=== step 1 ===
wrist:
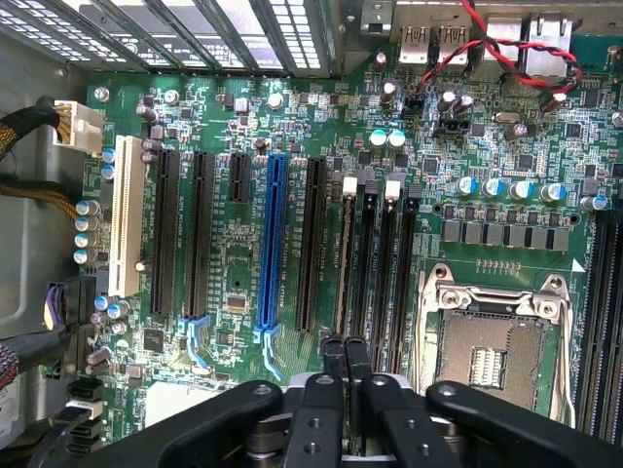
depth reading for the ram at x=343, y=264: 7.9 inches
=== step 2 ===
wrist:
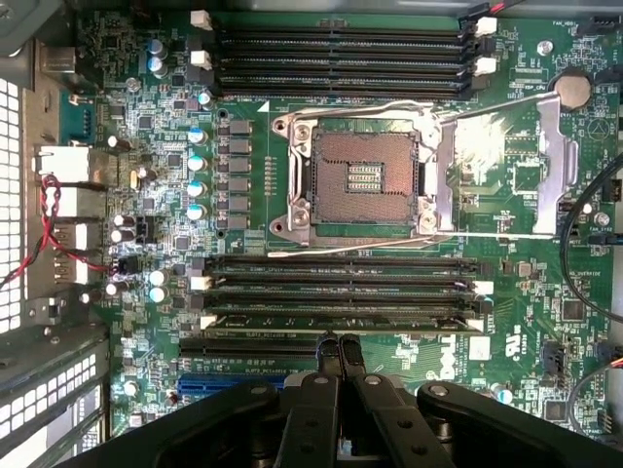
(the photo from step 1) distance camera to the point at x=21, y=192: 7.1 inches
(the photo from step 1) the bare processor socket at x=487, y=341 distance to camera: 7.6 inches
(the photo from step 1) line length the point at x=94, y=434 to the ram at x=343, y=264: 6.9 inches
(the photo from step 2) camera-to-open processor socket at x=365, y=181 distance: 8.3 inches
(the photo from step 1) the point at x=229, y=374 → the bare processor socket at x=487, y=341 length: 5.5 inches
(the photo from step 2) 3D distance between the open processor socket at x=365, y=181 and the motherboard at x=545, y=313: 5.0 inches
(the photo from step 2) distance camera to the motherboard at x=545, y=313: 8.5 inches
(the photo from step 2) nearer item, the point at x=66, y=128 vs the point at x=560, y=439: the point at x=560, y=439
